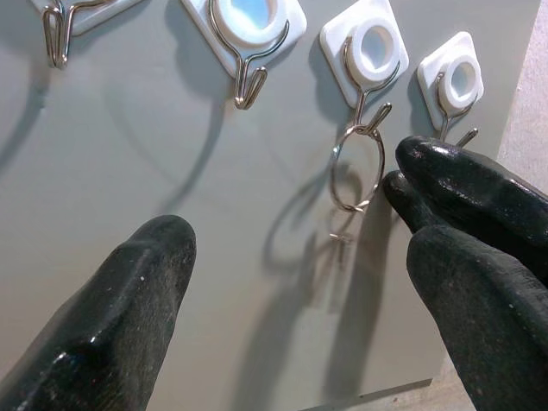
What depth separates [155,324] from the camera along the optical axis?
0.072m

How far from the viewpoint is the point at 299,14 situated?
144mm

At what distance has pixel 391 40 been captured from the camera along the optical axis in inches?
6.46

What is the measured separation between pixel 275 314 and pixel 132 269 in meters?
0.115

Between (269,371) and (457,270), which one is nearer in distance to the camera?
(457,270)

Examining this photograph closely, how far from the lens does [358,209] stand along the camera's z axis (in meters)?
0.182

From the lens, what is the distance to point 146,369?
0.070 m

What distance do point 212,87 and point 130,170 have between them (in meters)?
0.045

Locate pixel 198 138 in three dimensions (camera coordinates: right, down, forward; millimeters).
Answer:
(-30, -26, 138)

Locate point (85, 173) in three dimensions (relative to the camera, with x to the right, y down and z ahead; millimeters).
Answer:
(-65, -11, 122)

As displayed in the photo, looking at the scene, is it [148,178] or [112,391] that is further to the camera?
[148,178]

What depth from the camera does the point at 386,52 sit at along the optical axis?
0.549 ft

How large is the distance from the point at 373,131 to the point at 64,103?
0.438 ft

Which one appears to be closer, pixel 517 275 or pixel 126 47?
pixel 517 275

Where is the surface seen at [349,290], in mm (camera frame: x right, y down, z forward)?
(40, 46, 188)

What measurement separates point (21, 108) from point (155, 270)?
80 millimetres

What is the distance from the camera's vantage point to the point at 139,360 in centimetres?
6.5

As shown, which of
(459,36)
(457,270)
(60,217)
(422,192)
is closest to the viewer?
(457,270)

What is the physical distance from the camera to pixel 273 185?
157 millimetres

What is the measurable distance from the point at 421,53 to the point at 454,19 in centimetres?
2.8

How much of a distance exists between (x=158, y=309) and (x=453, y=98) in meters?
0.187

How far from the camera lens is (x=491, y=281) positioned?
0.067 metres

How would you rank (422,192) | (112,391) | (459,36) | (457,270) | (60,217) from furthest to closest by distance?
(459,36), (422,192), (60,217), (457,270), (112,391)
